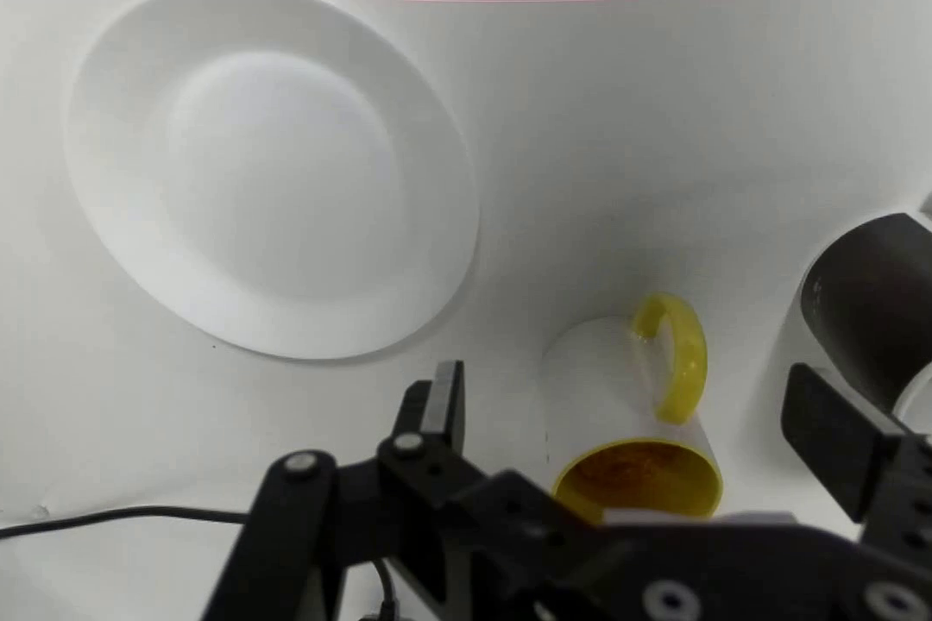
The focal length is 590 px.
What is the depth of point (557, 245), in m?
0.319
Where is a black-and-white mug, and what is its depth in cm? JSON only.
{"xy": [916, 293], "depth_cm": 26.0}
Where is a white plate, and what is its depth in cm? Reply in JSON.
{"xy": [282, 181], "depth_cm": 29.7}
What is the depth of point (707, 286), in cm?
33.4
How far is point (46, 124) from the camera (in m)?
0.283
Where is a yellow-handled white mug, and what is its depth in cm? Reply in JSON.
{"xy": [592, 389], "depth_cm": 29.6}
